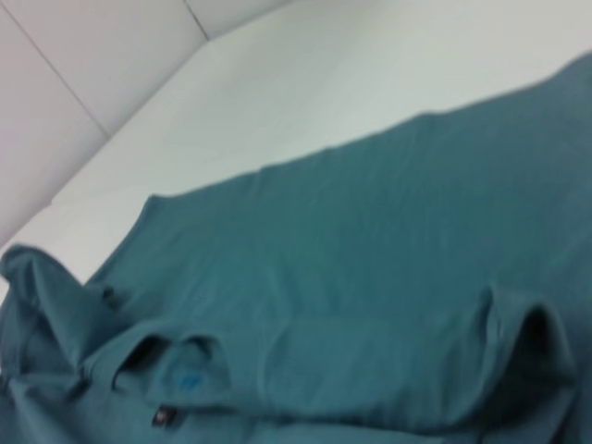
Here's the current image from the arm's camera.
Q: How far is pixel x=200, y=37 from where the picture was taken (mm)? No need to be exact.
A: about 1336 mm
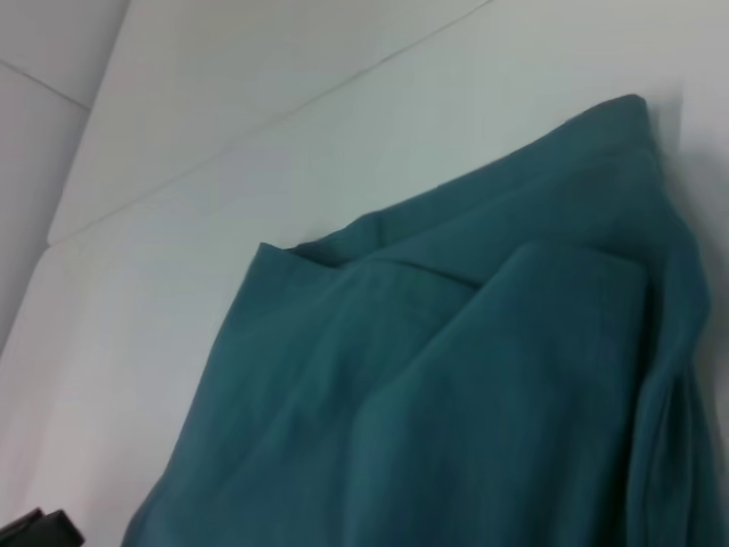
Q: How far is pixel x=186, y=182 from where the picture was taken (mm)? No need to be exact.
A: about 604 mm
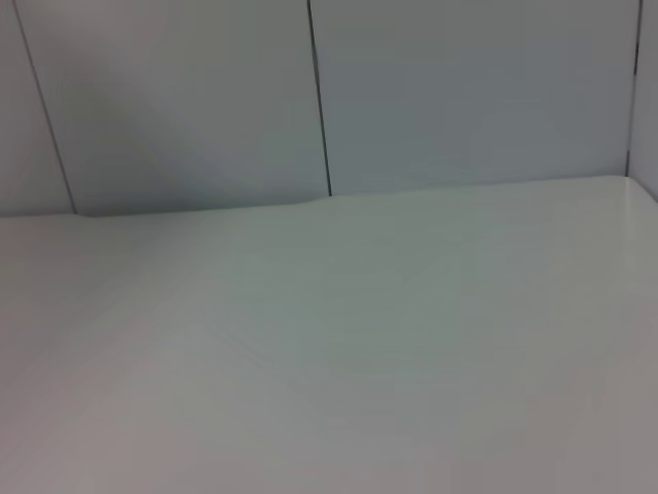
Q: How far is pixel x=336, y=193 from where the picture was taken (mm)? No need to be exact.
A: about 846 mm
